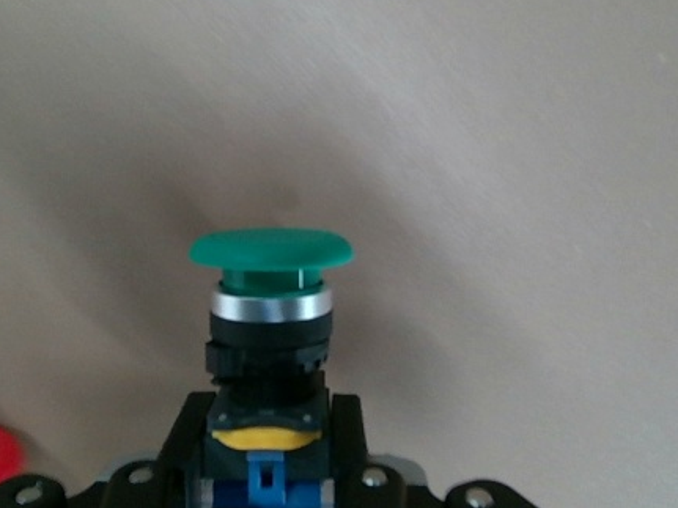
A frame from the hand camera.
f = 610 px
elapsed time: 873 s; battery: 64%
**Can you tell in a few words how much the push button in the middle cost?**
Can't tell from the photo.

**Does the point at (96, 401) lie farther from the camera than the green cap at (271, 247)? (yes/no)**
Yes

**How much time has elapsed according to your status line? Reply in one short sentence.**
The elapsed time is 873 s.

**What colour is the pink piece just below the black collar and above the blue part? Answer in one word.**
Yellow

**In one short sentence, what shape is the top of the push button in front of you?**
It is a wide, round mushroom-like disc.

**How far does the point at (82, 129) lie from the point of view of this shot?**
Approximately 0.182 meters

